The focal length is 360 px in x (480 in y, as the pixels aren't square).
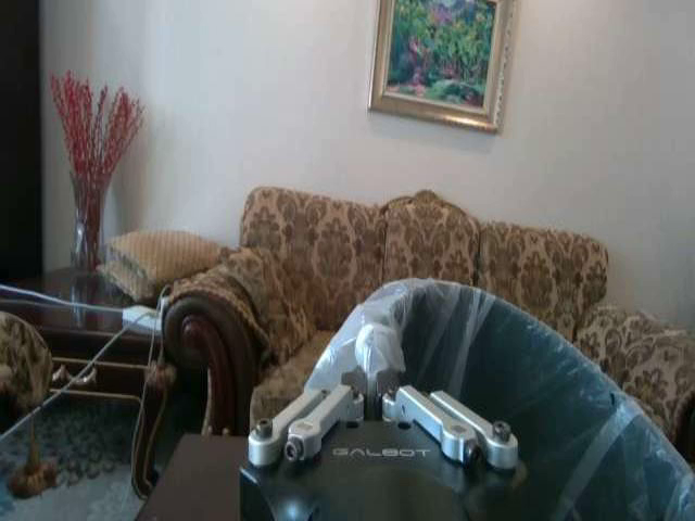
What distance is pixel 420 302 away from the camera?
0.290 metres

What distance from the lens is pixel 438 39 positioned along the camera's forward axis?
82.85 inches

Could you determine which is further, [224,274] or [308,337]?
[308,337]

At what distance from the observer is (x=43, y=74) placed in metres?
1.955

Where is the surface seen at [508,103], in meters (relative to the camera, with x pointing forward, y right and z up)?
(2.192, 0.980, 0.739)

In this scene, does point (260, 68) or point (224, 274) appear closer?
point (224, 274)

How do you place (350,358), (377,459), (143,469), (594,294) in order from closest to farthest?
(377,459)
(350,358)
(143,469)
(594,294)

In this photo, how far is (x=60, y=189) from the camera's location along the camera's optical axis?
2.012 metres

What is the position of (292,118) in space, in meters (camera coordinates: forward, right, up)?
(2.098, -0.348, 0.637)

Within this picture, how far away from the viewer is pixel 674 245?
234.4 centimetres

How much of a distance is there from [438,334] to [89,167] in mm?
2154

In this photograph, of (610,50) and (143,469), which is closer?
(143,469)

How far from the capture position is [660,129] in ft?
7.465

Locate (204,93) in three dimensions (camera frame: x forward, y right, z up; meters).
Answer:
(2.044, -0.850, 0.730)

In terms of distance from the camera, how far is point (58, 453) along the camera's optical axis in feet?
4.918

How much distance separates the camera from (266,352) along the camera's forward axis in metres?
1.348

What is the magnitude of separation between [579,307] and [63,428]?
2658 millimetres

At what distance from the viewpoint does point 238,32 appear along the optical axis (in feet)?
6.667

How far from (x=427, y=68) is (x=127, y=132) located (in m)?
1.749

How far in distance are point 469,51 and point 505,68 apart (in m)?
0.243

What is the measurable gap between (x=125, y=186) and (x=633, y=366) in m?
2.721

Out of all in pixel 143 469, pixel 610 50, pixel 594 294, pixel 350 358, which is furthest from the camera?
pixel 610 50

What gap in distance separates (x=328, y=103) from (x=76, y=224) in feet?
4.714
